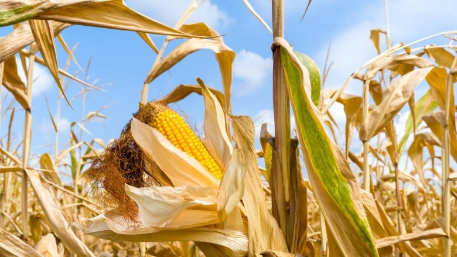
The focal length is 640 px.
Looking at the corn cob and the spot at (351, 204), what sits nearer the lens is the spot at (351, 204).
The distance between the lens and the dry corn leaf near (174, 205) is 76.1 cm.
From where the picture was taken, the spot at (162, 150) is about 82.6 cm away.
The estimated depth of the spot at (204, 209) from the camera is 79.8 cm.
